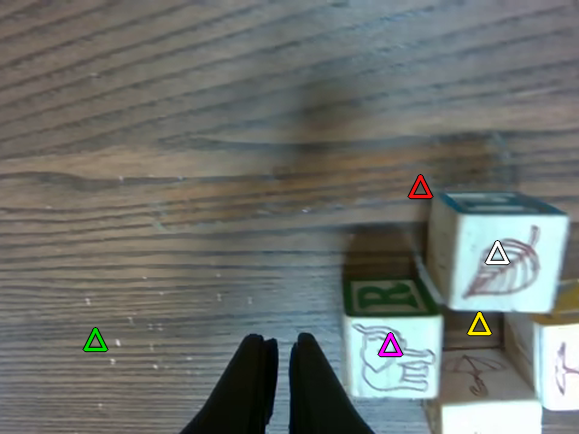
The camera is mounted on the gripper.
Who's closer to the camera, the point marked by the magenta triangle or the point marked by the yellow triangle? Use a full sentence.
Looking at the point marked by the magenta triangle and the point marked by the yellow triangle, what sits nearer the lens is the point marked by the magenta triangle.

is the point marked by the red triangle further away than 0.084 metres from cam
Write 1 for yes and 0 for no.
1

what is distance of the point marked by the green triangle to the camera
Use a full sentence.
The camera is separated from the point marked by the green triangle by 0.170 metres.

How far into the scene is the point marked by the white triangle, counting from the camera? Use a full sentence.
The photo places the point marked by the white triangle at a depth of 0.114 metres.

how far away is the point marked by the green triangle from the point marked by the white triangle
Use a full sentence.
distance from the point marked by the white triangle to the point marked by the green triangle is roughly 0.163 metres

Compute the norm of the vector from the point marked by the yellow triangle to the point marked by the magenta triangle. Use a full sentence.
distance from the point marked by the yellow triangle to the point marked by the magenta triangle is roughly 0.049 metres

